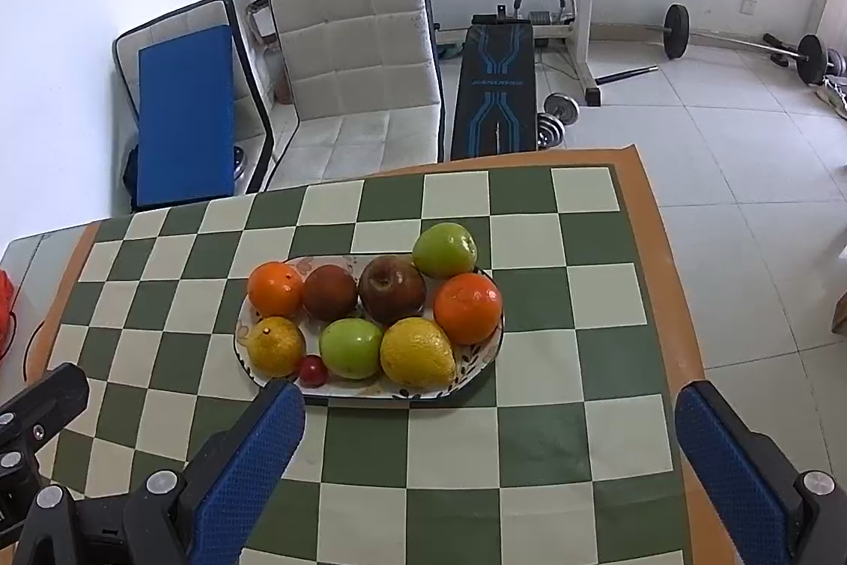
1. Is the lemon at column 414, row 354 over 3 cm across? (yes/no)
Yes.
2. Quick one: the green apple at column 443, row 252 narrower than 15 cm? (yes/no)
Yes.
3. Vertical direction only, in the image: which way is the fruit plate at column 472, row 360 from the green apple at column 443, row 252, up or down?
down
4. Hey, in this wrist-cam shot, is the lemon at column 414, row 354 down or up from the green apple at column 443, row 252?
down
